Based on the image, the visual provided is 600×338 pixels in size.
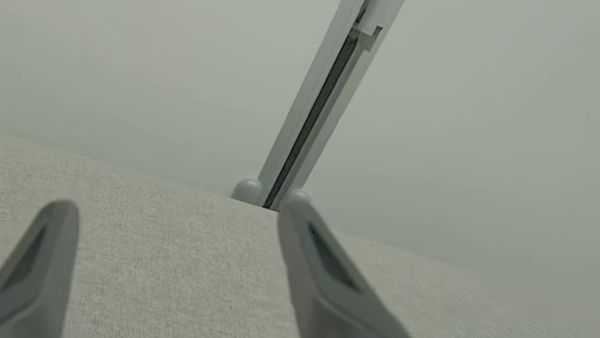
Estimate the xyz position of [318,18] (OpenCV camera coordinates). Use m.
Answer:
(0.020, -0.192, 0.711)

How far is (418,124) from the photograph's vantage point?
0.827 m

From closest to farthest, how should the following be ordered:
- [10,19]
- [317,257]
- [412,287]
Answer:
[317,257] < [412,287] < [10,19]

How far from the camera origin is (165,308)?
0.292 meters

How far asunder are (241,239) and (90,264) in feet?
0.429

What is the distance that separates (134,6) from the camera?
25.47 inches

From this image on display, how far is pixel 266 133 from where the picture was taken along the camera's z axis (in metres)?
0.770

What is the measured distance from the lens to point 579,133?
0.880 metres

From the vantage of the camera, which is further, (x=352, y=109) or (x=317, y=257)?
(x=352, y=109)

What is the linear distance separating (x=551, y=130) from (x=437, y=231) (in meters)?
0.221

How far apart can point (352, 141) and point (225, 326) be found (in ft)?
1.795

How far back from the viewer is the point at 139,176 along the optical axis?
42.7 cm

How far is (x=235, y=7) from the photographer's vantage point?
679mm

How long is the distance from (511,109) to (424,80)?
140 millimetres

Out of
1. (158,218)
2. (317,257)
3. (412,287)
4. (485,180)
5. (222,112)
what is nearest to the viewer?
(317,257)

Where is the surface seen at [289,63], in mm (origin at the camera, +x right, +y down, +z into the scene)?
(-16, -139, 729)

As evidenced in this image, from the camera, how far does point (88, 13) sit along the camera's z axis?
0.638 m

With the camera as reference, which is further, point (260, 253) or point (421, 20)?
point (421, 20)

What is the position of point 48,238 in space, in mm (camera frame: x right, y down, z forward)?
(-43, 12, 87)

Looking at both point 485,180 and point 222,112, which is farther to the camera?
point 485,180

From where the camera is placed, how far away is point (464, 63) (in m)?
0.794

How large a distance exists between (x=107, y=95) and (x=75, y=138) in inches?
3.08

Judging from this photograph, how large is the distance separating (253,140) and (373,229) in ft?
0.853
